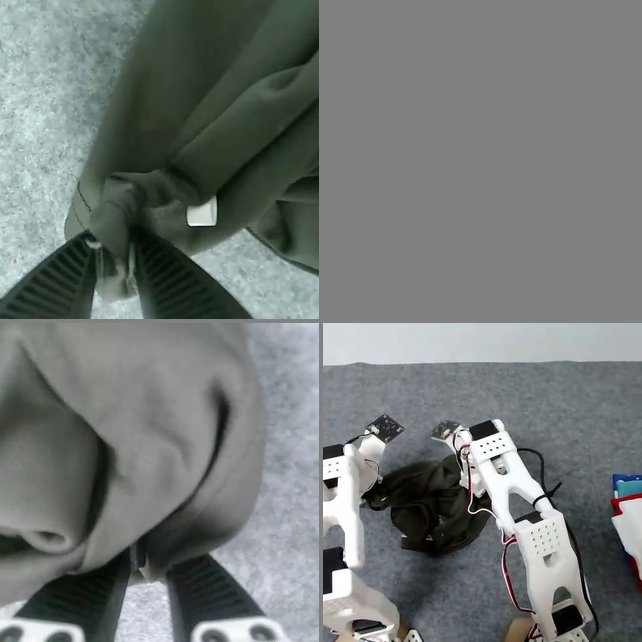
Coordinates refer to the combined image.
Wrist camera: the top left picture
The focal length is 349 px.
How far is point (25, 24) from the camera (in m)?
0.15
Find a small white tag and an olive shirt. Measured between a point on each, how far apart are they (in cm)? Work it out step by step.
Small white tag: at (203, 213), depth ≈ 13.6 cm
Olive shirt: at (233, 124), depth ≈ 12.8 cm
Offset across the image ≈ 3.5 cm
Depth offset = 13.6 - 12.8 = 0.8 cm
Distance = √(offset across the image² + depth offset²) = √(3.5² + 0.8²) = 3.6 cm
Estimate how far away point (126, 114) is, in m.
0.14
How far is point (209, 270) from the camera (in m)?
0.16
